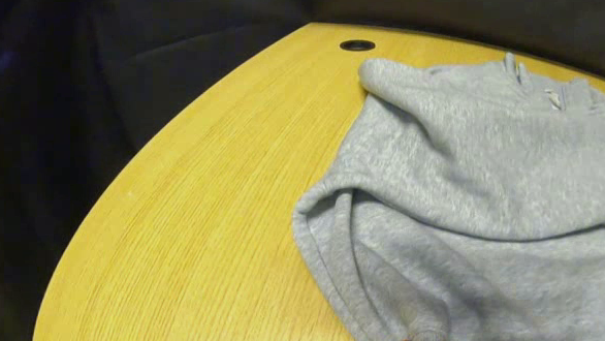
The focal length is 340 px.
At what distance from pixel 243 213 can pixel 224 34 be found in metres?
0.47

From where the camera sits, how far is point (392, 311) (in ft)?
0.48

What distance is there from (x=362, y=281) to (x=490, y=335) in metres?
0.07

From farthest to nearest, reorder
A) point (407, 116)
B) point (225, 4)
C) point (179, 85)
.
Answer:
point (179, 85) > point (225, 4) > point (407, 116)

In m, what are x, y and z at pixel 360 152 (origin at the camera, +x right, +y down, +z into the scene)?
(0.042, -0.015, 0.239)

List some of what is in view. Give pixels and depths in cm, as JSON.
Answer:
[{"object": "grey sweatshirt", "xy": [526, 228], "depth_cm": 16.4}, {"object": "wooden tabletop", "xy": [186, 271], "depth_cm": 20.3}]

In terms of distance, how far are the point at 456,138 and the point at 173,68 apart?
0.56 meters

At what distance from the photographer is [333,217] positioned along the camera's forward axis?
0.645 feet

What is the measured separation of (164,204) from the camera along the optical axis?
0.25 m

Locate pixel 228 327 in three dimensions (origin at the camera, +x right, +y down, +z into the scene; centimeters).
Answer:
(-5.0, 9.5, 16.9)

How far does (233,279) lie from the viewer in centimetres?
19.3

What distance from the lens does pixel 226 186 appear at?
0.843 ft

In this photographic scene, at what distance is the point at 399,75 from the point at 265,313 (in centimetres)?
25.1

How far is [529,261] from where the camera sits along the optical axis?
0.15 metres

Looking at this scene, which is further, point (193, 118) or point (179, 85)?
point (179, 85)

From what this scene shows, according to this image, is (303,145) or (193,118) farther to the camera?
(193,118)

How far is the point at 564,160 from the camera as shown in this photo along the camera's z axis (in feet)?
0.65

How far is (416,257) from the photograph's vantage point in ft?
0.55
